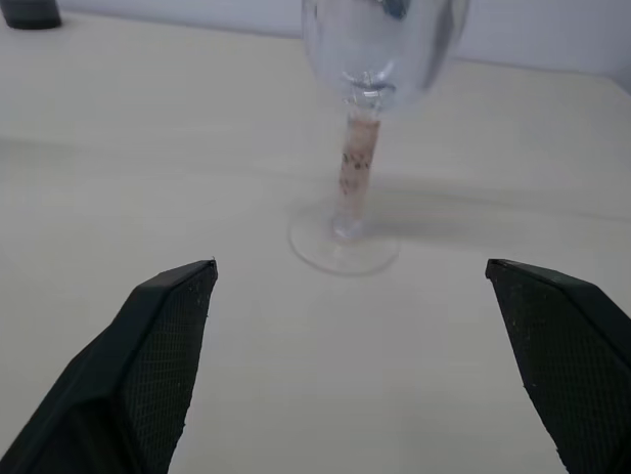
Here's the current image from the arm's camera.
<question>If I'm looking through this camera, how far away is the surface at (x=304, y=252)? (Unit: cm)</question>
<answer>27.0 cm</answer>
<question>What is the distance between the surface at (x=355, y=197) and the surface at (x=201, y=327), measured point to point? (Unit: cm)</question>
<answer>19.6 cm</answer>
<question>Find the depth of the surface at (x=579, y=463). (Unit: cm)</question>
<answer>6.9 cm</answer>
<question>What distance is there between the surface at (x=626, y=429) and the surface at (x=304, y=252)? (Unit: cm)</question>
<answer>21.7 cm</answer>
<question>Tell me the distance from the viewpoint to the surface at (x=355, y=197). (Unit: cm)</question>
<answer>27.5 cm</answer>
<question>Please compute the straight-line distance between the surface at (x=135, y=306) and the surface at (x=14, y=17). (Unit: cm)</question>
<answer>68.4 cm</answer>
<question>i need the depth for the surface at (x=201, y=327)
(Unit: cm)</question>
<answer>9.3 cm</answer>
